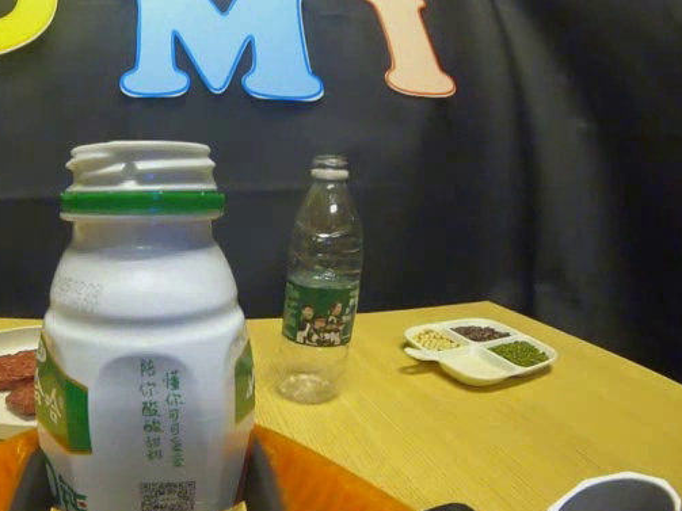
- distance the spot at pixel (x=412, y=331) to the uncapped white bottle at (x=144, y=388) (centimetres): 45.5
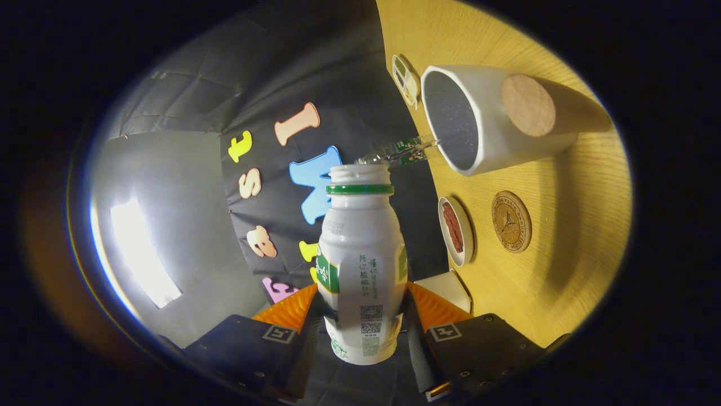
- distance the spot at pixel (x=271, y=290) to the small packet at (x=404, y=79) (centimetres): 147.6
